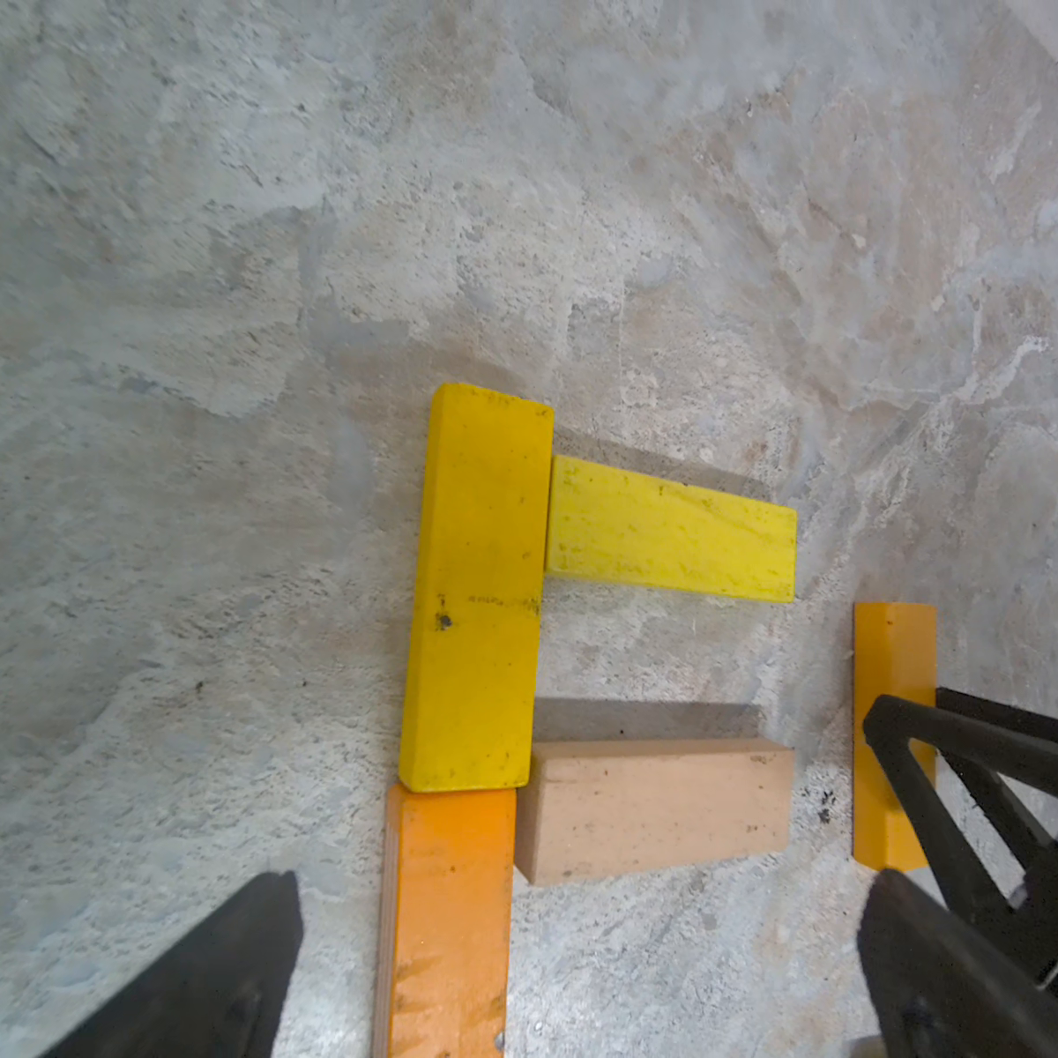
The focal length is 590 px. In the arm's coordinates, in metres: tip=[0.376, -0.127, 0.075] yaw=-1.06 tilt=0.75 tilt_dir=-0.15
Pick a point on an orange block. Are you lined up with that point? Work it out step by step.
Orange block: at (447, 887)
Going straight down, the gripper lands at: (475, 807)
Error right in the picture ≈ -0.007 m
Error up in the picture ≈ -0.016 m
Picture right, in the arm's axes = (cos(yaw), sin(yaw)) = (cos(-1.06), sin(-1.06)) = (0.489, -0.872)
Picture up, in the arm's axes = (-sin(yaw), cos(yaw)) = (0.872, 0.489)
Move = error right * picture right + error up * picture up = -0.007 * (0.489, -0.872) + (-0.016) * (0.872, 0.489) = (-0.017, -0.002) m
New position = tip + move = (0.376, -0.127) + (-0.017, -0.002) = (0.359, -0.129) m
Distance to move = sqrt((-0.017)^2 + (-0.002)^2) = 0.017 m
Lined up (within 0.02 m)? 0.017 < 0.02, so yes
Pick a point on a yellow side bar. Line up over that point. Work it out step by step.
Yellow side bar: at (646, 531)
Going straight down, the gripper lands at: (475, 807)
Error right in the picture ≈ 0.045 m
Error up in the picture ≈ 0.063 m
Picture right, in the arm's axes = (cos(yaw), sin(yaw)) = (cos(-1.06), sin(-1.06)) = (0.489, -0.872)
Picture up, in the arm's axes = (-sin(yaw), cos(yaw)) = (0.872, 0.489)
Move = error right * picture right + error up * picture up = 0.045 * (0.489, -0.872) + 0.063 * (0.872, 0.489) = (0.077, -0.008) m
New position = tip + move = (0.376, -0.127) + (0.077, -0.008) = (0.453, -0.135) m
Distance to move = sqrt(0.077^2 + (-0.008)^2) = 0.077 m
Lined up before the move (within 0.02 m)? 0.077 >= 0.02, so no
